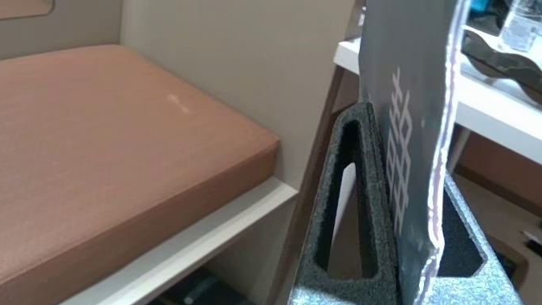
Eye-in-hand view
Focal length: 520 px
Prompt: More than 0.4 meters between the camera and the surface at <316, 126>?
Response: yes

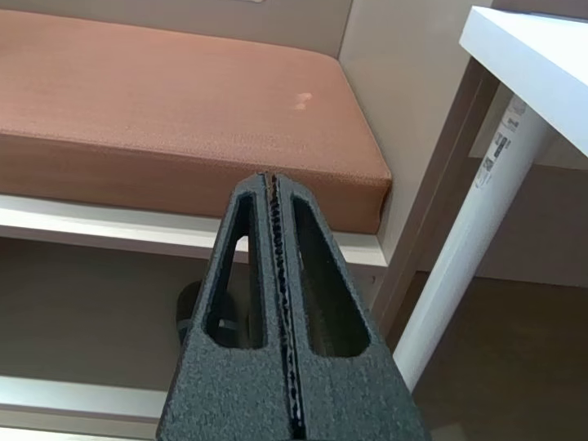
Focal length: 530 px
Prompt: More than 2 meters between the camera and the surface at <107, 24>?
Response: no

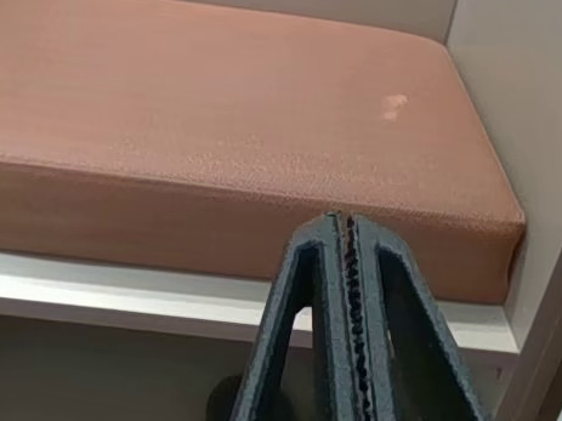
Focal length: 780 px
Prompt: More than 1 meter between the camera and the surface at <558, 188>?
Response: no

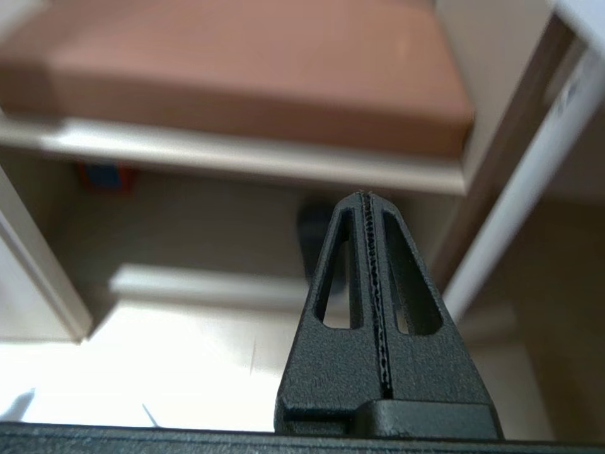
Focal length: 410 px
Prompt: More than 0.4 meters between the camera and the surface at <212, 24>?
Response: yes

